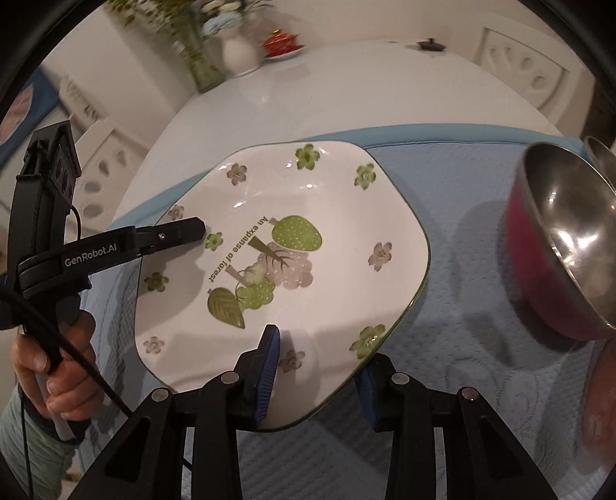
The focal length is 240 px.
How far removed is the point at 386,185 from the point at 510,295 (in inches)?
4.01

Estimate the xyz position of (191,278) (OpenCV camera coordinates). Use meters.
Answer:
(-0.086, 0.004, 0.156)

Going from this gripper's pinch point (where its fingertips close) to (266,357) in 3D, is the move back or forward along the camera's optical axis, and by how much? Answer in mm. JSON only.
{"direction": "back", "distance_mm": 37}

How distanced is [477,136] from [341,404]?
25.2cm

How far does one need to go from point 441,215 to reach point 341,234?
7.0cm

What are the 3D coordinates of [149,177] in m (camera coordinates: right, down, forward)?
(-0.274, -0.163, 0.314)

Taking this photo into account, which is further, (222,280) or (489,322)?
(222,280)

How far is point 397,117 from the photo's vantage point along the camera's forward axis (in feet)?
0.663

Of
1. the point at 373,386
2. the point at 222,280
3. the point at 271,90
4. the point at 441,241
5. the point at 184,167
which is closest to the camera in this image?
the point at 373,386

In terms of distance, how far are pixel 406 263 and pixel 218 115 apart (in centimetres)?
42.7

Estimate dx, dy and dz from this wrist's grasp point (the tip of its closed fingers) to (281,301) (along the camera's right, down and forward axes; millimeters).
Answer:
(-19, -19, 15)

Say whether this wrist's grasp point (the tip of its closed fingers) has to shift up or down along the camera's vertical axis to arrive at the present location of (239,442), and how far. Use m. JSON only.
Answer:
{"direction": "down", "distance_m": 0.067}

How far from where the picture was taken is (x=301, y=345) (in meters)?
0.124

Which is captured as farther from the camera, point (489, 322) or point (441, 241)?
point (441, 241)

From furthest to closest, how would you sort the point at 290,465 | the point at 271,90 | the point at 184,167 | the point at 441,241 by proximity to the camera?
the point at 271,90 > the point at 184,167 > the point at 441,241 > the point at 290,465

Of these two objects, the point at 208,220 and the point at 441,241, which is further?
the point at 208,220

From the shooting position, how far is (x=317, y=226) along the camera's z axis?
0.158 meters

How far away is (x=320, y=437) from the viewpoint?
105 millimetres

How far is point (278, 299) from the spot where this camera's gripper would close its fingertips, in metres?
0.032

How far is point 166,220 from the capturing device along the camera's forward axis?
16.1 centimetres

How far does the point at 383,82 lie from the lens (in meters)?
0.255

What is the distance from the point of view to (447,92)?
0.215 meters

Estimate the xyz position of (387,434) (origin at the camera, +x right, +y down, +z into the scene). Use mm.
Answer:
(40, 83, 97)

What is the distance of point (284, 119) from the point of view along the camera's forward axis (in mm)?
255

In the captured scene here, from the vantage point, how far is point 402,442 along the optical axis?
48 millimetres

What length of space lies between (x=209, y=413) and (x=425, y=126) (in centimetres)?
26.0

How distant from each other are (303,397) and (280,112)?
1.077ft
